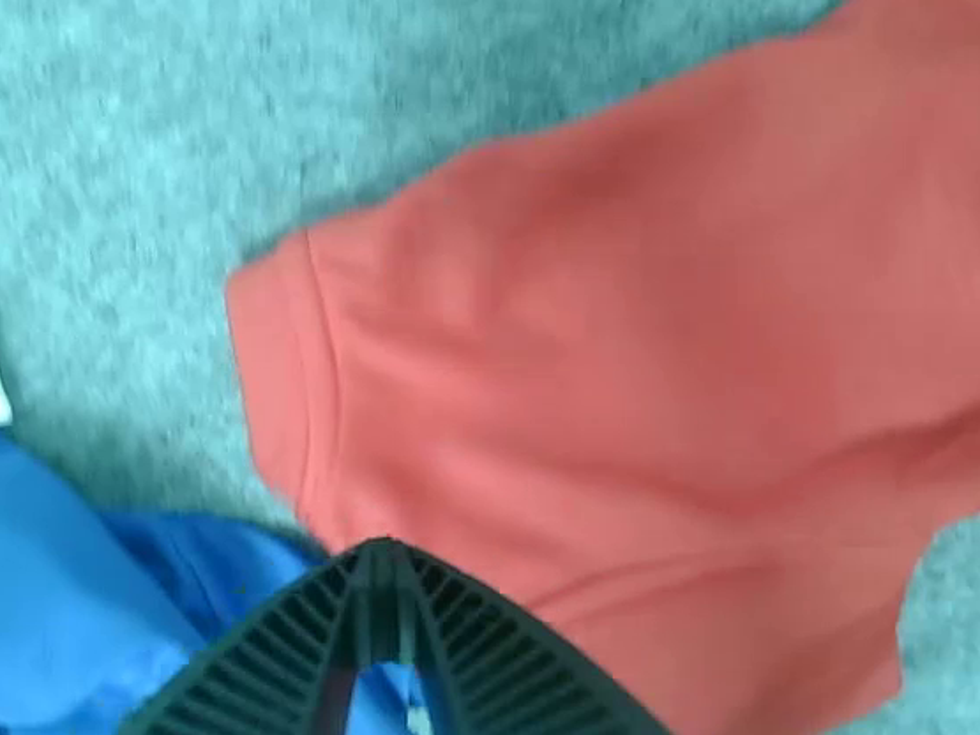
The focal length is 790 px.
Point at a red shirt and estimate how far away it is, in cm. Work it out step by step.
Pixel: (638, 354)
Edge pixels: (587, 120), (827, 728)
Span in pixels = √((827 − 587)² + (728 − 120)²) = 654 px
Physical span ≈ 19.3 cm
Distance from the camera = focal length × physical span ÷ span in pixels = 790 × 19.3 ÷ 654 = 23.3 cm
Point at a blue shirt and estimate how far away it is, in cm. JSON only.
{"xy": [2, 603], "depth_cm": 19.0}
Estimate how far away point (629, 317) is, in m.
0.222
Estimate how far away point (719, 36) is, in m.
0.207
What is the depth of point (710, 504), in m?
0.232
